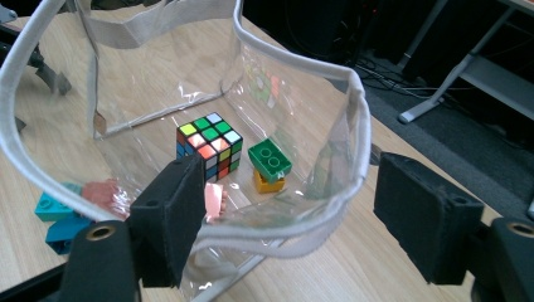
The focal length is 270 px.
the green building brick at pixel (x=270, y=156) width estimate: 0.053 meters
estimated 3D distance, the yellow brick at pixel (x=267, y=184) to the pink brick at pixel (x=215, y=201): 0.067 meters
